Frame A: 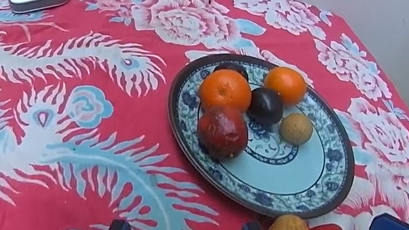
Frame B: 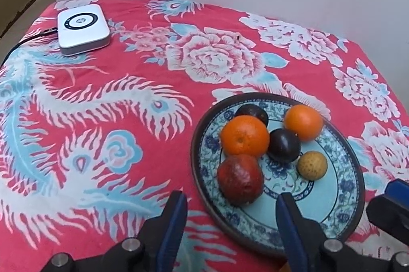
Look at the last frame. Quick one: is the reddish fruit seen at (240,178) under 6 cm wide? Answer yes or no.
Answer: Yes
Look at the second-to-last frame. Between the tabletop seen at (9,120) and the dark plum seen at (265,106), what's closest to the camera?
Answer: tabletop
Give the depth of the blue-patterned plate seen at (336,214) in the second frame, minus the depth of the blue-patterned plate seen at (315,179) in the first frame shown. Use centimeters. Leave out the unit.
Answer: -2.7
